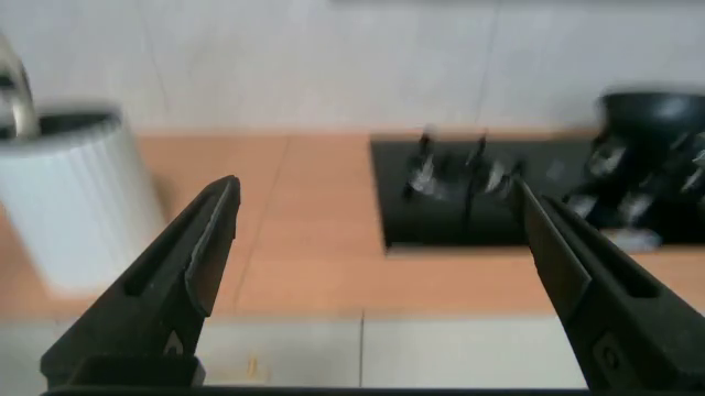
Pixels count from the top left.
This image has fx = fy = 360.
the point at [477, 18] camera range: 0.80 metres
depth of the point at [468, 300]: 0.45 metres
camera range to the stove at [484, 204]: 0.61 metres
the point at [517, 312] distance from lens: 0.46 metres
